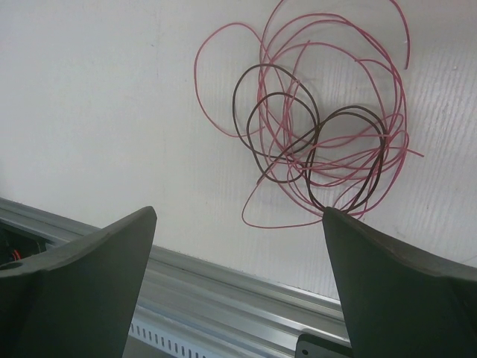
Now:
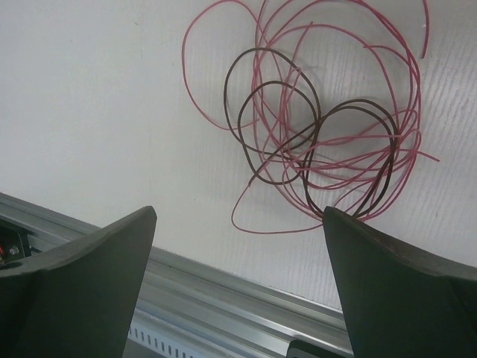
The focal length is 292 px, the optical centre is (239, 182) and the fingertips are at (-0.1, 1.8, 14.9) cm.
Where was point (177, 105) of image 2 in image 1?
[190, 116]
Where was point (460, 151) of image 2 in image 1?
[444, 149]
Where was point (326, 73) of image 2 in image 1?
[323, 84]
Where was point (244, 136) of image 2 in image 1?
[252, 142]
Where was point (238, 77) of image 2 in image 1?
[245, 90]
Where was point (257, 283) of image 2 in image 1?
[266, 280]
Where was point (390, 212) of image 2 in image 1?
[386, 206]
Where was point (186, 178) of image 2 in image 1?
[199, 182]
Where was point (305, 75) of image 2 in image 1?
[305, 86]
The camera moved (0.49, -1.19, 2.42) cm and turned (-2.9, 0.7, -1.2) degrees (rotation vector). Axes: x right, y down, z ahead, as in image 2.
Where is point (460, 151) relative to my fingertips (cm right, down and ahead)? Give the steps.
Same point in image 1: (444, 149)
Lens distortion: small
With the camera's turn undone = (444, 149) rotated by (2.9, -0.7, 1.2) degrees = (441, 139)
Disparity in x = 441 - 460 = -19 px
Pixels from centre = 441 - 239 = 202 px
Depth = (focal length · move right - pixels from centre · move ahead) / disparity = (292 · 0.49 - 202 · 2.42) / (-19) = (143.08 - 488.84) / (-19) = -345.76 / (-19) = 18.2 cm
Right of the camera ≈ 14.0 cm
Down from the camera ≈ -2.0 cm
Offset = (right, down, depth) - fingertips = (14.0, -2.0, 18.2) - (-0.1, 1.8, 14.9) = (14.1, -3.8, 3.3) cm
Between the fingers? no
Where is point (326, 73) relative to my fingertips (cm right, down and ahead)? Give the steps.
Same point in image 1: (323, 84)
Lens distortion: small
With the camera's turn undone = (323, 84) rotated by (2.9, -0.7, 1.2) degrees = (323, 69)
Disparity in y = 69 - 73 = -4 px, too small to triangulate
Depth ≈ 20.1 cm
Right of the camera = (x - centre x) · depth / focal length = (326 - 239) · 20.1 / 292 = 6.0 cm
Down from the camera = (y - centre y) · depth / focal length = (73 - 182) · 20.1 / 292 = -7.5 cm
Offset = (right, down, depth) - fingertips = (6.0, -7.5, 20.1) - (-0.1, 1.8, 14.9) = (6.1, -9.3, 5.2) cm
Between the fingers? no
